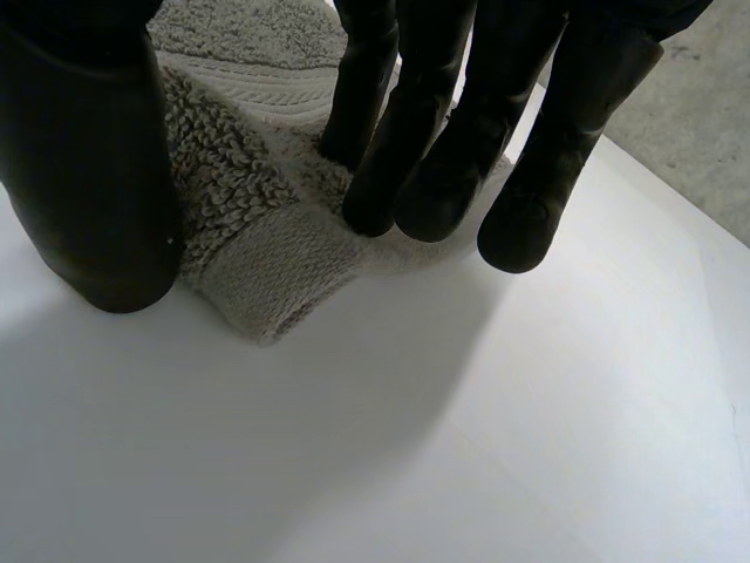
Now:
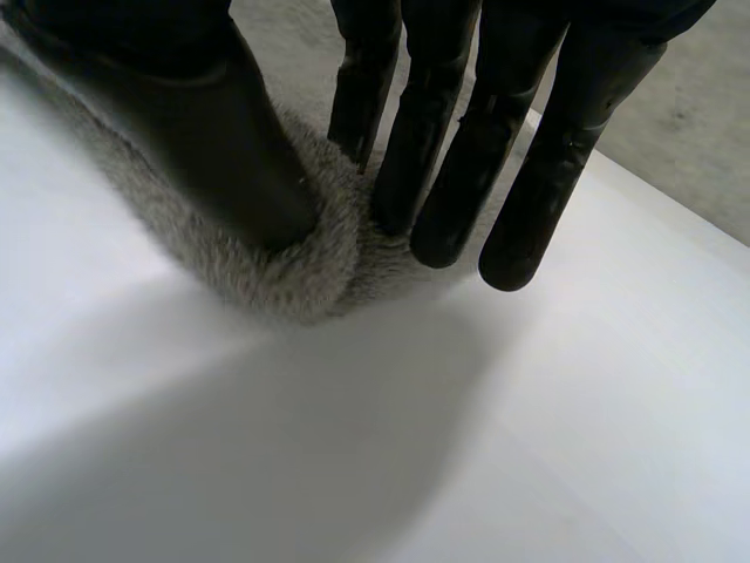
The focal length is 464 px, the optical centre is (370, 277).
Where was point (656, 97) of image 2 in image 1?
out of view
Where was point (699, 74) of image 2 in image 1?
out of view
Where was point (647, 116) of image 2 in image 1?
out of view
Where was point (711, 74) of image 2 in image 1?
out of view
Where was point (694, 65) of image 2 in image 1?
out of view
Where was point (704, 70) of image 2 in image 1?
out of view
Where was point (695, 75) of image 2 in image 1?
out of view
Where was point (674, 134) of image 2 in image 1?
out of view
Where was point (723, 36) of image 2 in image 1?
out of view
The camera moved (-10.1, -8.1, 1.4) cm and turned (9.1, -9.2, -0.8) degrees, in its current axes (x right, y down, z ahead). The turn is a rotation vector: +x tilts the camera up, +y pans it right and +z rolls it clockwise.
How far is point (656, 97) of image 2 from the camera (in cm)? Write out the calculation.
In image 1: out of view, so can't triangulate
Depth: about 54.4 cm
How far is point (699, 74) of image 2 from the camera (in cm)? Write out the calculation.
In image 1: out of view, so can't triangulate
Depth: about 51.5 cm
